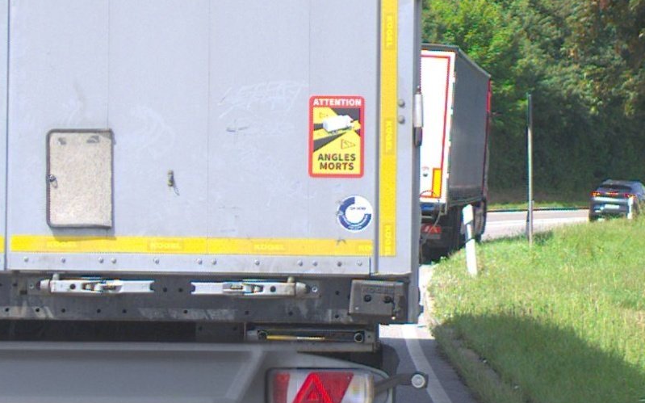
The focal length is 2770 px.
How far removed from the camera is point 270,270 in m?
8.57

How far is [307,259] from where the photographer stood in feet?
27.9

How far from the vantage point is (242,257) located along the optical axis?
8468 millimetres

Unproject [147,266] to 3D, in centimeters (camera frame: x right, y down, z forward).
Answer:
(-54, 20, 847)

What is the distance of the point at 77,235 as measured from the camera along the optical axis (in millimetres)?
8774

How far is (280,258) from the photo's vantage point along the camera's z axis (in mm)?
8480

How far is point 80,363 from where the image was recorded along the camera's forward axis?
46.2ft

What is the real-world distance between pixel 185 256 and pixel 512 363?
439 inches

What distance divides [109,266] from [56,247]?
36cm

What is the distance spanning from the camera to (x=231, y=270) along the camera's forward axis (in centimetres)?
864

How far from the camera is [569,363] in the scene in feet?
60.1

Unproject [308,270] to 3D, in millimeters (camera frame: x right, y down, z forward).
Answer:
(-44, 210, 8528)

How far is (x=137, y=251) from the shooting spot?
8472 millimetres

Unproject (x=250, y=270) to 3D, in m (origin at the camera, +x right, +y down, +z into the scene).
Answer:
(-0.22, 0.21, 8.59)
